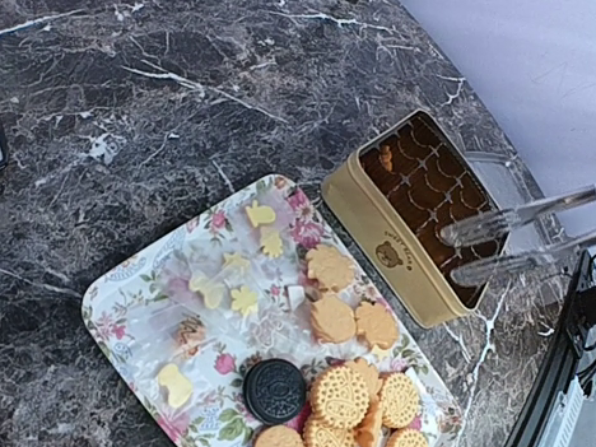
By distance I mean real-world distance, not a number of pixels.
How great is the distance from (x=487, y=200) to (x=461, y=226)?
9.5cm

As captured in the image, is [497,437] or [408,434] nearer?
[408,434]

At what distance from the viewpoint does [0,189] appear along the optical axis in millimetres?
252

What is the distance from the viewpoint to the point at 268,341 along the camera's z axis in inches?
12.03

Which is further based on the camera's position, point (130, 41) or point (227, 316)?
point (130, 41)

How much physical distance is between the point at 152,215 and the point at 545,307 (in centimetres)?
56.6

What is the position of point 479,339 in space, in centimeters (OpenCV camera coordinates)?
(20.8, 12.6, 45.5)

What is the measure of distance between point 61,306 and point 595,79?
88.8 centimetres

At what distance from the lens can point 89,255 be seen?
0.269 m

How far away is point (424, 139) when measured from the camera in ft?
1.540

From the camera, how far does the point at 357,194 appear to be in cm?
38.2

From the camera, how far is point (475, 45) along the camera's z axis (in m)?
0.805

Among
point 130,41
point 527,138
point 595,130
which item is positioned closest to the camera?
point 130,41

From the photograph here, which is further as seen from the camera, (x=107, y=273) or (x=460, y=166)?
(x=460, y=166)

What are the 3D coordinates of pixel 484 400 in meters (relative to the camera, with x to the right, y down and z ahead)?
(0.207, 0.186, 0.419)

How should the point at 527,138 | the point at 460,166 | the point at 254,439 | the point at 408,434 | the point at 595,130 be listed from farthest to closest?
the point at 527,138 → the point at 595,130 → the point at 460,166 → the point at 408,434 → the point at 254,439

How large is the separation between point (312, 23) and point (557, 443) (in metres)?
0.655

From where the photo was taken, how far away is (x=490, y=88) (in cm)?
81.8

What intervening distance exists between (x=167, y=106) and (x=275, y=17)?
0.794 ft

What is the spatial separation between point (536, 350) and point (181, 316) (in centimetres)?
48.2

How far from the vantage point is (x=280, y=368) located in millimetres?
293

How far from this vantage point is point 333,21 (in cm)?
59.4

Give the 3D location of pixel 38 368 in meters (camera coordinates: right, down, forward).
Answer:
(-0.155, 0.086, 0.220)
